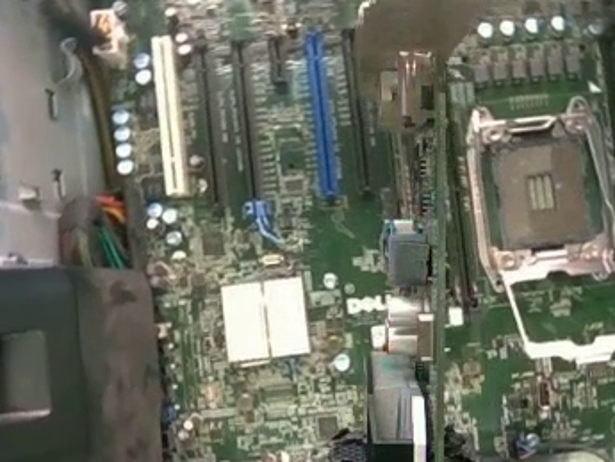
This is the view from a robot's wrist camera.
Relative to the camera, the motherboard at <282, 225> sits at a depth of 387 mm.
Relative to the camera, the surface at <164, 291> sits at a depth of 389 mm.
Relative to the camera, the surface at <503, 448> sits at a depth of 370 mm.
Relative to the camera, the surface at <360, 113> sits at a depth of 388 mm.
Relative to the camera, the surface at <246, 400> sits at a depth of 379 mm.
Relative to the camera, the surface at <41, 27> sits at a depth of 341 mm.
